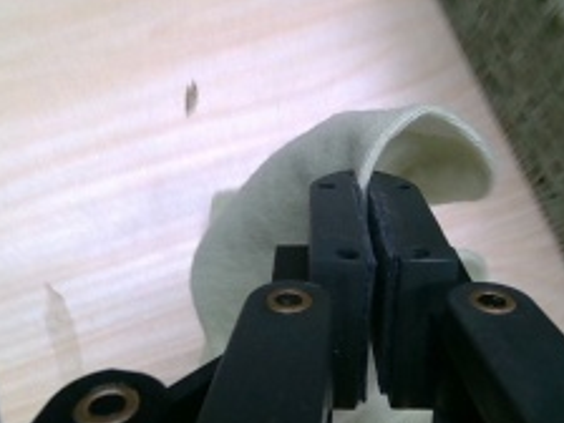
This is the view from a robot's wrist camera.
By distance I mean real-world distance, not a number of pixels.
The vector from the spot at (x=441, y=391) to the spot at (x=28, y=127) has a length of 9 in.
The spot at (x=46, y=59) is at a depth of 11 in.
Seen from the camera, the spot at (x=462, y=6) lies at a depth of 10 in.
